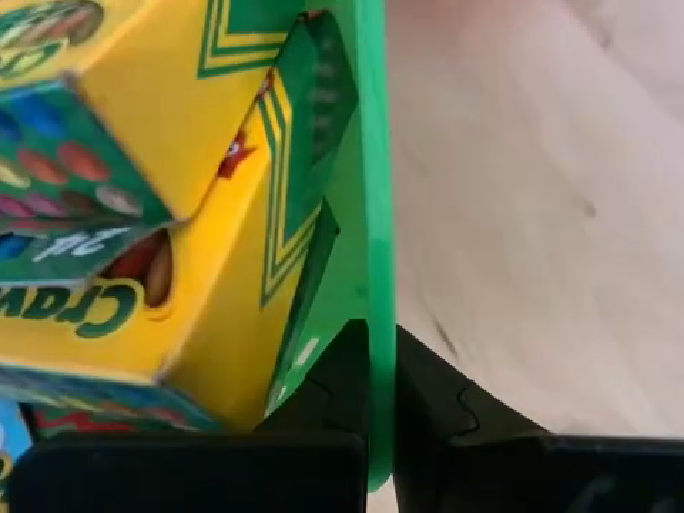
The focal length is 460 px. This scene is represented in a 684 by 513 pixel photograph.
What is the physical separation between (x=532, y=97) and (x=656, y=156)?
0.061 m

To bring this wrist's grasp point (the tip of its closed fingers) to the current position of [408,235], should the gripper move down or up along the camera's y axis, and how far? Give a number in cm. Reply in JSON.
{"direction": "up", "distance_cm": 3.2}

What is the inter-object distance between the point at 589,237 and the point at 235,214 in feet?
0.634

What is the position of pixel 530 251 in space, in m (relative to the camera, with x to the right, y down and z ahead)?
(0.092, -0.002, 0.228)

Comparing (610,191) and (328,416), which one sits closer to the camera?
(328,416)

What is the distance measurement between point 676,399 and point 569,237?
8.5 centimetres

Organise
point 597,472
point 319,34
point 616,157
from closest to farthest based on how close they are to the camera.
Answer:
point 597,472 < point 319,34 < point 616,157

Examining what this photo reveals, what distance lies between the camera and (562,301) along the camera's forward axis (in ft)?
0.730

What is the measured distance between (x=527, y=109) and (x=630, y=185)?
0.195ft

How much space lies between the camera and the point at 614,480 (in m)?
0.037

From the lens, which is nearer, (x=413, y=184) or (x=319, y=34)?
(x=319, y=34)

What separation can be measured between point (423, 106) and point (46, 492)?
242 millimetres

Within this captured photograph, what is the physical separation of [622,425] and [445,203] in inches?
5.20

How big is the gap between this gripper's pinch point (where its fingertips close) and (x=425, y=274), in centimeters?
13.9

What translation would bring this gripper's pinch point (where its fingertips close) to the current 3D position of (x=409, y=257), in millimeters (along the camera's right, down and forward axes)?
(30, -20, 136)

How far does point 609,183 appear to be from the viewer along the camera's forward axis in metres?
0.219

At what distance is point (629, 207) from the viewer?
216mm

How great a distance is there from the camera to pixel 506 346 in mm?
229

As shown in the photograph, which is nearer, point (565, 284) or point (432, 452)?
point (432, 452)

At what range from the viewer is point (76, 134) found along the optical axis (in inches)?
2.75

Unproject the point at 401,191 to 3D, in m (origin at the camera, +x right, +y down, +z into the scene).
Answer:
(0.031, -0.034, 0.248)

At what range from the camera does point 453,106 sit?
241mm

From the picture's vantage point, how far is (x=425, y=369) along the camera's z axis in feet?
0.260

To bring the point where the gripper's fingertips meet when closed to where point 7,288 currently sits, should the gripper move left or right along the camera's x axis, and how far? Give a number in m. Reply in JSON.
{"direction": "left", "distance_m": 0.066}

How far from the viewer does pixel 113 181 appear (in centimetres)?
7.6

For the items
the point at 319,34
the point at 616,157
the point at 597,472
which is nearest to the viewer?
the point at 597,472

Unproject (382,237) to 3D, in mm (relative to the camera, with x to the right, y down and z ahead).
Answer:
(7, -3, 85)
